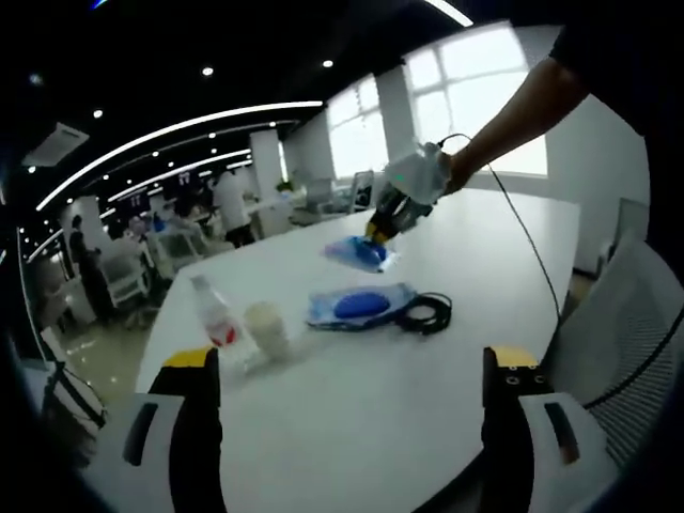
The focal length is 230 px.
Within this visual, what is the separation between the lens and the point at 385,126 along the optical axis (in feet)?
9.265

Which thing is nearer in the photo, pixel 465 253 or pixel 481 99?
pixel 465 253

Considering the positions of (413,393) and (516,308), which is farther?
(516,308)

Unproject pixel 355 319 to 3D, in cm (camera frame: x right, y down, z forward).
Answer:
(0.9, 10.1, 35.5)

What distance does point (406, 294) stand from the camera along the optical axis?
383mm

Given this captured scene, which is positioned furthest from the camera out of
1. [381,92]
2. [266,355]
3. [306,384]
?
[381,92]

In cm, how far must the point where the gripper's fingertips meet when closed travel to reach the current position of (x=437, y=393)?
17.2

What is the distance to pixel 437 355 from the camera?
0.261 m

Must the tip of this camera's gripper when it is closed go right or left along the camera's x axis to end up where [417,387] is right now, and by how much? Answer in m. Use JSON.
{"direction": "right", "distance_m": 0.082}

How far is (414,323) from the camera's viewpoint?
0.317 metres

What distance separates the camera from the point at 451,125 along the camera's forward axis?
208.5 centimetres

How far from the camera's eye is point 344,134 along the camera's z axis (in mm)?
3584

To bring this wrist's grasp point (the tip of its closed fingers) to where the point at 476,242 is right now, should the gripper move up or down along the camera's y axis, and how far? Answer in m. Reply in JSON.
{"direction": "up", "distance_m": 0.086}

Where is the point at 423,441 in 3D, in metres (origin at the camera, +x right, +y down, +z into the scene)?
(0.074, 0.187, 0.162)

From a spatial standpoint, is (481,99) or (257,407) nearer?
(257,407)

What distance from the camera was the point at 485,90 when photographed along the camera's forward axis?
151.5cm

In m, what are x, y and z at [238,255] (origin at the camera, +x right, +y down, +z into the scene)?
(-0.404, -0.002, 0.755)

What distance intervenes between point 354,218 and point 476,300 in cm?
60.0

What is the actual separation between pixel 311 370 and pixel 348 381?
5.7 cm

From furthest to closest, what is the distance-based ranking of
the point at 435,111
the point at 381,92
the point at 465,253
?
the point at 381,92 > the point at 435,111 > the point at 465,253

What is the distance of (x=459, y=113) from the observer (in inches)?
75.84

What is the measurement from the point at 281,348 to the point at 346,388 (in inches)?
5.19

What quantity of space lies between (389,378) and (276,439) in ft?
0.520

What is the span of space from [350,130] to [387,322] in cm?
382.7

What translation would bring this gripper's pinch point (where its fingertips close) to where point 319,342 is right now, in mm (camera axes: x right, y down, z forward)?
(-45, 81, 204)

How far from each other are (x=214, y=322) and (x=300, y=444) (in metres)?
0.202

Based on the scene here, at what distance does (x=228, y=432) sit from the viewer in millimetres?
190
